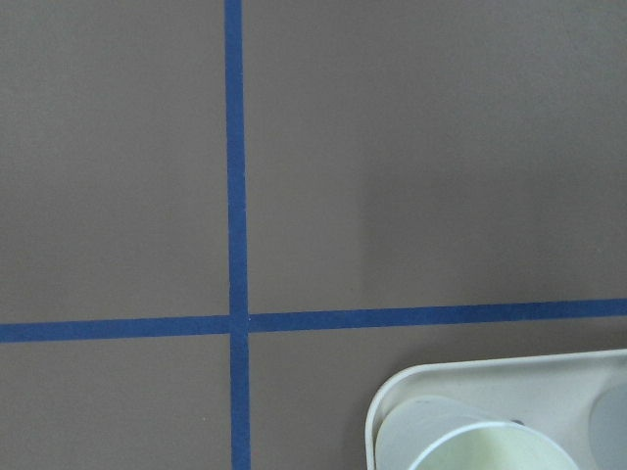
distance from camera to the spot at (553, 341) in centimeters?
~26 cm
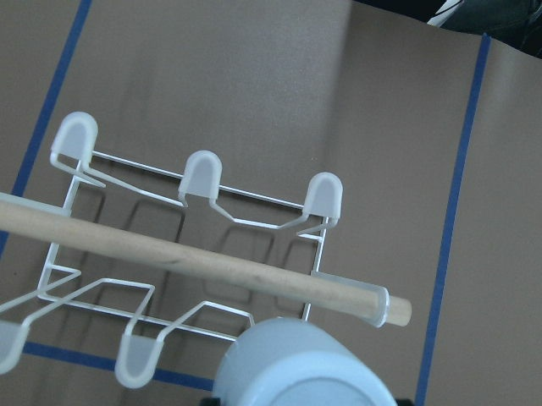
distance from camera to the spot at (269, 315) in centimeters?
~35 cm
